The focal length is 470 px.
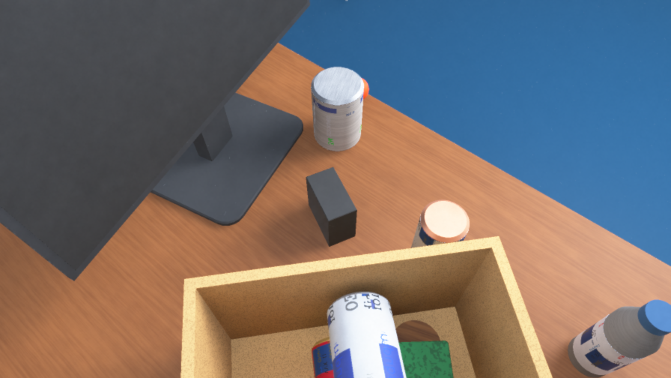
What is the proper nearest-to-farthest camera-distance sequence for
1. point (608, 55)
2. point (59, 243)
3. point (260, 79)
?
point (59, 243), point (260, 79), point (608, 55)

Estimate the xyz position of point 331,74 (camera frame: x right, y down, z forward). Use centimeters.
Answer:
(-0.6, -16.1, 65.8)

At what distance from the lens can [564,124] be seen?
1.95m

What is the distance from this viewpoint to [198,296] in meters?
0.43

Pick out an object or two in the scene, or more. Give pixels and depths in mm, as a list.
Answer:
- bottle [621, 338]: 457 mm
- can [337, 108]: 637 mm
- monitor [133, 115]: 496 mm
- box [332, 206]: 584 mm

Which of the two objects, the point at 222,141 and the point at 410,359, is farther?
the point at 222,141

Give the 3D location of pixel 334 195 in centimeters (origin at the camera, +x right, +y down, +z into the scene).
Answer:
(-0.1, 0.8, 59.3)

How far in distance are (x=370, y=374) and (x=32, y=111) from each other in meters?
0.36

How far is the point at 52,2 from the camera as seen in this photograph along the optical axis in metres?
0.37

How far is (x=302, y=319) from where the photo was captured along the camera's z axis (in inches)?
21.25

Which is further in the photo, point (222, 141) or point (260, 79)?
point (260, 79)

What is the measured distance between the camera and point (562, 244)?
0.63m

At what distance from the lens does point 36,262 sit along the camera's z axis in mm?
623

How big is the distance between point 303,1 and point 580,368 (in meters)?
0.64

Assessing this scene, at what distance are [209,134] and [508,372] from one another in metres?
0.48

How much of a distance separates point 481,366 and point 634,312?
16.1 centimetres

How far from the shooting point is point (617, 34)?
89.31 inches

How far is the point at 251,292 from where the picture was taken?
0.45 m
